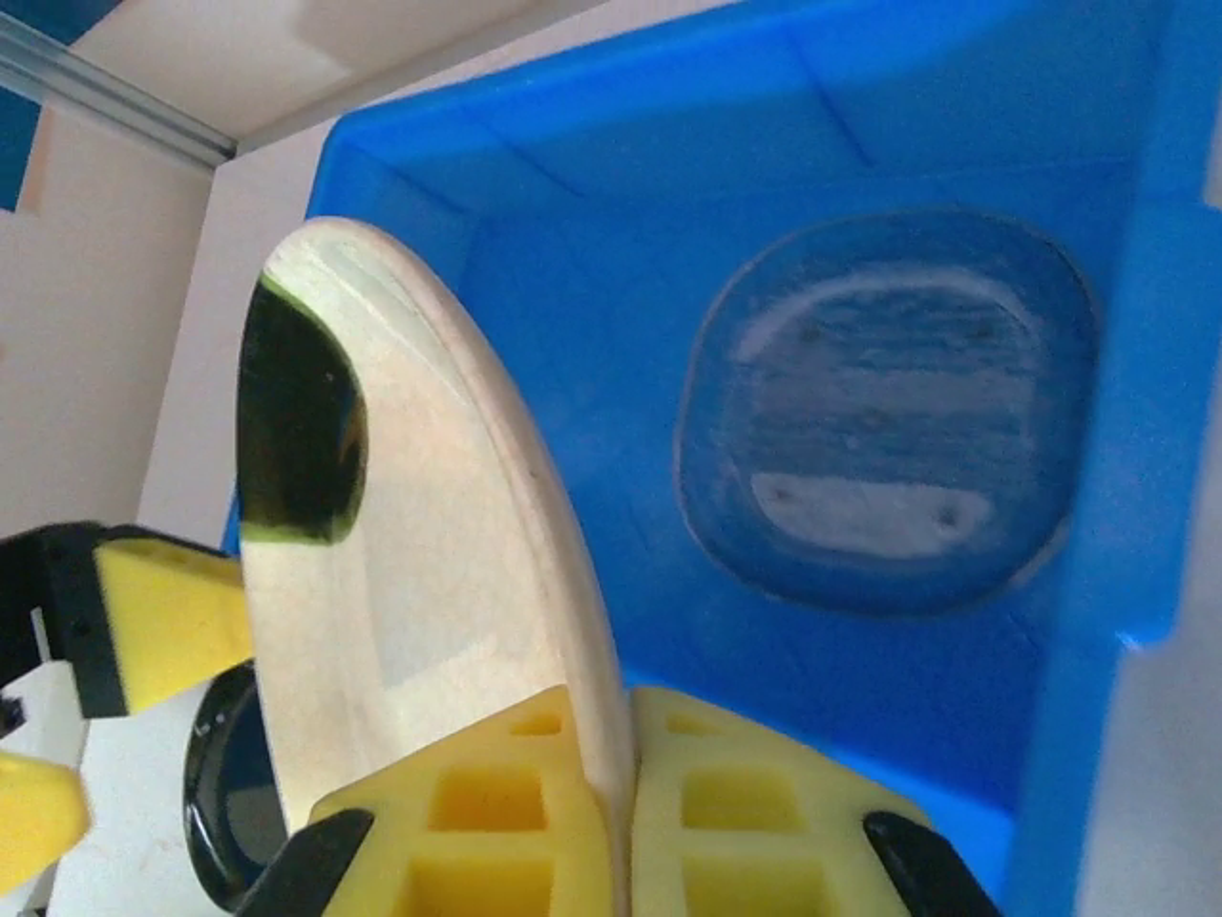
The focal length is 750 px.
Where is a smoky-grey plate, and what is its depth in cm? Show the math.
Location: (888, 440)
Opposite edges: (846, 610), (923, 208)
Apparent size = √((923 - 846)² + (610 - 208)²) = 409 px
Real size ≈ 14.8 cm
Distance from the camera = focal length · real size / apparent size = 750 · 14.8 / 409 = 27.1 cm
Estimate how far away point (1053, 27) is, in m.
0.20
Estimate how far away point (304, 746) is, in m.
0.18
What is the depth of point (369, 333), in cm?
13.3
